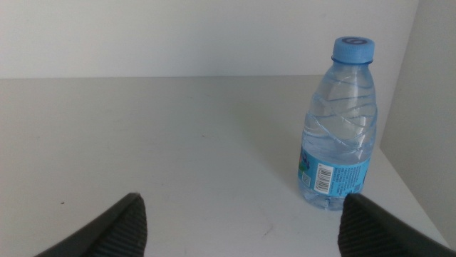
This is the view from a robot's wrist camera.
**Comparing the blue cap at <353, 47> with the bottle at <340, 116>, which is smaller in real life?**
the blue cap

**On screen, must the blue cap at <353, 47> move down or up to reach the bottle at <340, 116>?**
down

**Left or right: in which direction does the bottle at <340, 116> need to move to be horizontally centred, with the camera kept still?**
left

